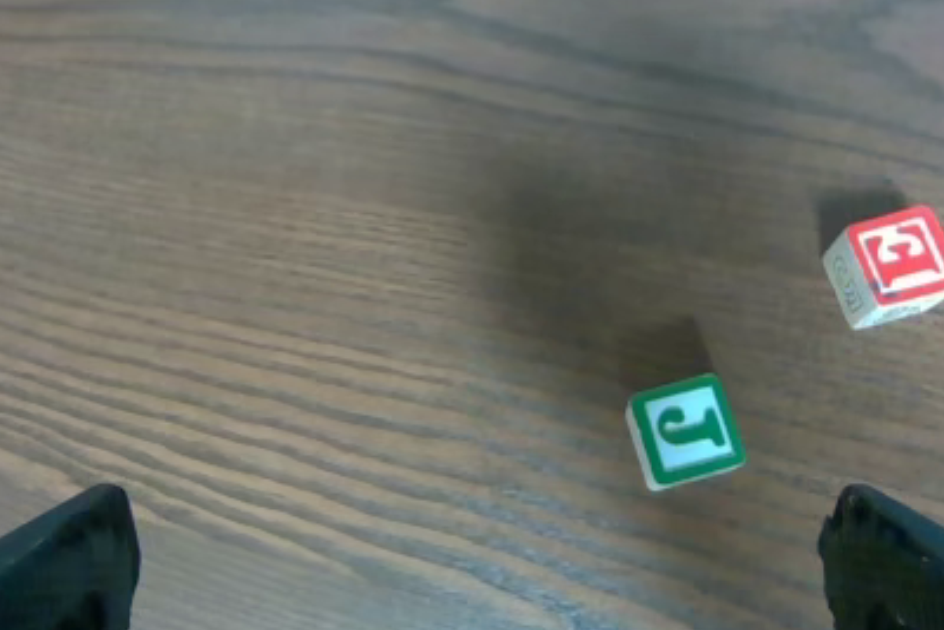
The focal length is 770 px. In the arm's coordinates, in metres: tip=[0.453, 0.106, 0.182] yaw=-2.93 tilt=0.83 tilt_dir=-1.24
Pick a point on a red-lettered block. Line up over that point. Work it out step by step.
Red-lettered block: at (895, 272)
Where the gripper would land: (536, 548)
Offset right in the picture ≈ 0.123 m
Offset up in the picture ≈ 0.085 m
Picture right, in the arm's axes = (cos(yaw), sin(yaw)) = (cos(-2.93), sin(-2.93)) = (-0.978, -0.210)
Picture up, in the arm's axes = (-sin(yaw), cos(yaw)) = (0.210, -0.978)
Move = offset right × picture right + offset up × picture up = 0.123 × (-0.978, -0.210) + 0.085 × (0.210, -0.978) = (-0.102, -0.109) m
New position = tip + move = (0.453, 0.106) + (-0.102, -0.109) = (0.351, -0.003) m
Length of the move = √((-0.102)² + (-0.109)²) = 0.149 m
Lined up before the move (within 0.02 m)? 0.149 ≥ 0.02, so no
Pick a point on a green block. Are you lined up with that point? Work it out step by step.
Green block: at (680, 416)
Where the gripper would land: (536, 548)
Offset right in the picture ≈ 0.049 m
Offset up in the picture ≈ 0.040 m
Picture right, in the arm's axes = (cos(yaw), sin(yaw)) = (cos(-2.93), sin(-2.93)) = (-0.978, -0.210)
Picture up, in the arm's axes = (-sin(yaw), cos(yaw)) = (0.210, -0.978)
Move = offset right × picture right + offset up × picture up = 0.049 × (-0.978, -0.210) + 0.040 × (0.210, -0.978) = (-0.040, -0.049) m
New position = tip + move = (0.453, 0.106) + (-0.040, -0.049) = (0.413, 0.057) m
Length of the move = √((-0.040)² + (-0.049)²) = 0.063 m
Lined up (within 0.02 m)? 0.063 ≥ 0.02, so no
